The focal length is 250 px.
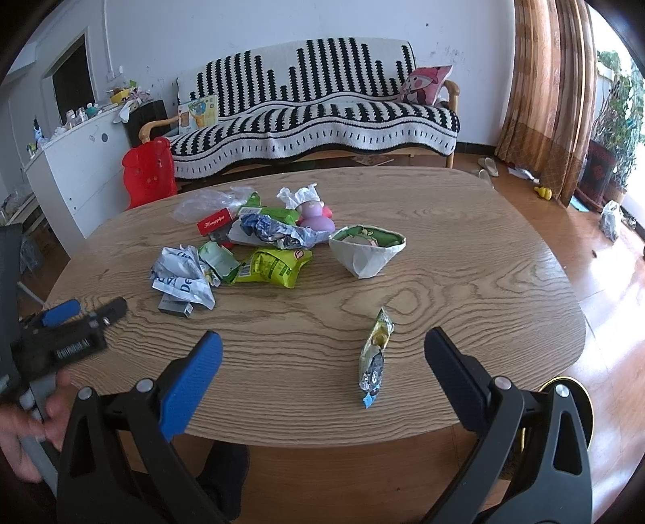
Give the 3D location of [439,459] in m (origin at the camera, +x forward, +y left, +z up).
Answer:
(0.423, -0.290, -0.492)

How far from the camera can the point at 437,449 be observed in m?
0.45

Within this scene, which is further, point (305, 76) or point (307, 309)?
point (305, 76)

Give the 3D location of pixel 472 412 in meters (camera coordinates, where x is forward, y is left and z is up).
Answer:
(0.061, -0.050, -0.050)

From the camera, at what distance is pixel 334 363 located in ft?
0.77

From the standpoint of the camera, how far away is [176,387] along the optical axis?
0.07m

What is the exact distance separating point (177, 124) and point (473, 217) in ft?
5.81

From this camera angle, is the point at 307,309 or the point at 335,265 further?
the point at 335,265

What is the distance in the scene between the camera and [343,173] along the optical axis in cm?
53.0

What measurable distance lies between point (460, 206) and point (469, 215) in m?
0.03

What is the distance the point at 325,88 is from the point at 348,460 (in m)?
1.74

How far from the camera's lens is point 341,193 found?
467 millimetres

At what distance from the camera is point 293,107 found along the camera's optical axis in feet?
3.75

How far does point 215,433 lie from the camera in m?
0.18

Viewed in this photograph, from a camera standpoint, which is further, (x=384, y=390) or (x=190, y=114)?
(x=190, y=114)

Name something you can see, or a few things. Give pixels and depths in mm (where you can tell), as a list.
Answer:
- white paper cone (365, 252): 260 mm
- crumpled silver-white wrapper (182, 278): 269 mm
- red box (216, 222): 348 mm
- dark round bin (584, 410)
- oval wooden table (464, 262): 310 mm
- yellow-green snack bag (274, 266): 282 mm

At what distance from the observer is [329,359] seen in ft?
0.78

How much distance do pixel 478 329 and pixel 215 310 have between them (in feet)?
1.06
